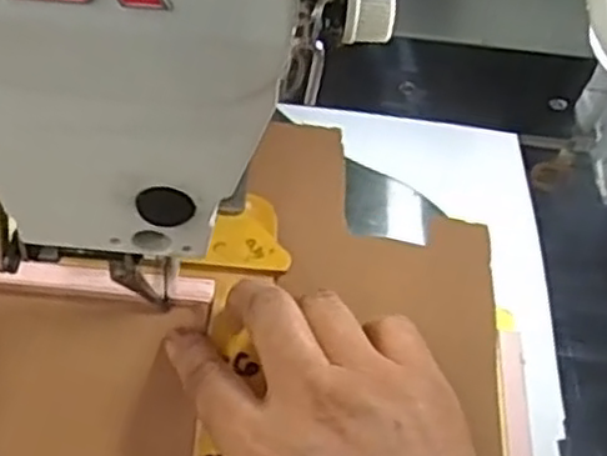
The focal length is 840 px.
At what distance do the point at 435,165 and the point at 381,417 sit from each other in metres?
0.18

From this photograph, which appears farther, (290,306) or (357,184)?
(357,184)

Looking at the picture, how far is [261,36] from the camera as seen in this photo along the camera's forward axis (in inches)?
7.73

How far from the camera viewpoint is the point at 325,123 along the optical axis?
441 millimetres

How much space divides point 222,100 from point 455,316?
0.20 m

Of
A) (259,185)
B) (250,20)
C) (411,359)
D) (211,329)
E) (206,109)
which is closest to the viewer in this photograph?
(250,20)

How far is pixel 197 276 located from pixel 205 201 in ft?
0.37

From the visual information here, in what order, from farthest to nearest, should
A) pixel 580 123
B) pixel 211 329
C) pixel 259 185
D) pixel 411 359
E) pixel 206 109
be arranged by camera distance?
pixel 580 123
pixel 259 185
pixel 211 329
pixel 411 359
pixel 206 109

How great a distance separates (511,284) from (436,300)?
0.04m

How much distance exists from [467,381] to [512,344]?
0.096ft

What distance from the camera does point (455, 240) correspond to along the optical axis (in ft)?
1.34

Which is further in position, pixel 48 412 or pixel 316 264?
pixel 316 264

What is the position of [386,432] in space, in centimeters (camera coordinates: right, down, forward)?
(2.7, 6.7, 28.1)

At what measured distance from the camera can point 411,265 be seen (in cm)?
39.6

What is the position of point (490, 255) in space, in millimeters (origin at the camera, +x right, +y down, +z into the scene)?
(89, 13, 403)

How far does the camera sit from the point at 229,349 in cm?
35.0

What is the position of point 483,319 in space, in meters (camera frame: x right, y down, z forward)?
(0.080, 0.041, 0.379)

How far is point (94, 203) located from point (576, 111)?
310mm

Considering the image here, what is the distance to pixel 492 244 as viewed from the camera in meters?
0.41

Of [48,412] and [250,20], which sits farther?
[48,412]

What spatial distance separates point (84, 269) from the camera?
0.37 meters

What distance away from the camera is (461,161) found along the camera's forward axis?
43.7 cm

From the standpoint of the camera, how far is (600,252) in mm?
428
